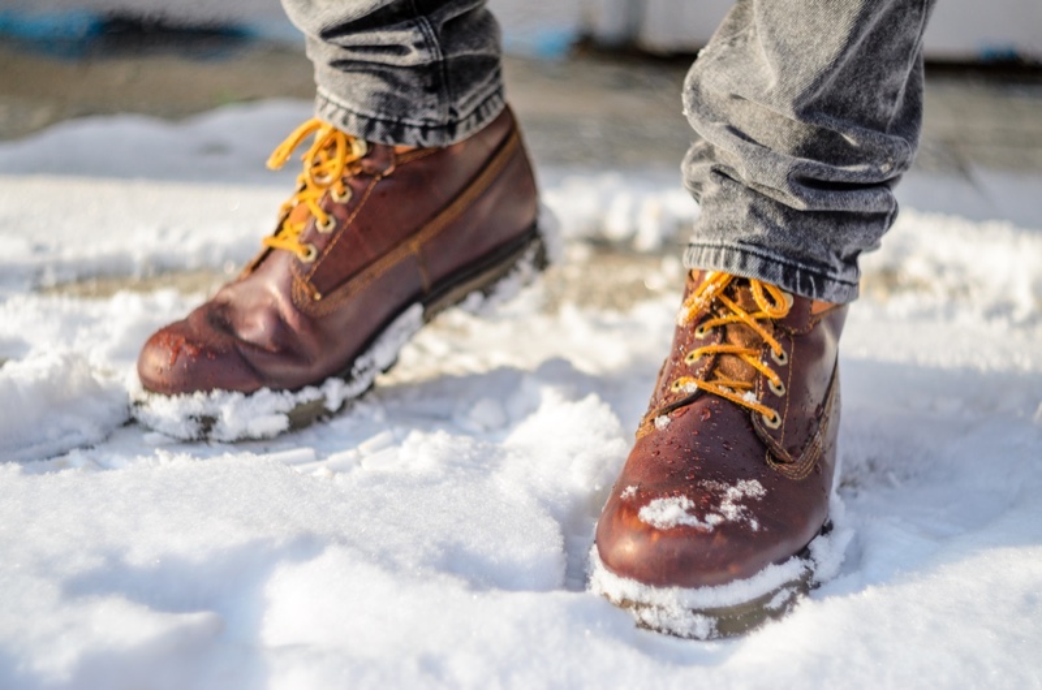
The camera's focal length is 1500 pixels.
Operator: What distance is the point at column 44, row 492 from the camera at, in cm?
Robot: 76.8 centimeters
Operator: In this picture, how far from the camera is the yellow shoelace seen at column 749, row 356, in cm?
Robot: 78.9 centimeters
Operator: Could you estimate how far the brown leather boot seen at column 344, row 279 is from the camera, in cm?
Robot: 87.4 centimeters
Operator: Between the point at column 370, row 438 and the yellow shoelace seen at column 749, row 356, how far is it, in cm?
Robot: 22.8 centimeters
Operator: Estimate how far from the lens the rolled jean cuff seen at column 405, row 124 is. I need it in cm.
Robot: 87.6 centimeters
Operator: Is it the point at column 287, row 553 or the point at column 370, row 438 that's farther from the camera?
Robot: The point at column 370, row 438
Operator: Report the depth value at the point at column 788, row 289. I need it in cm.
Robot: 78.7 centimeters
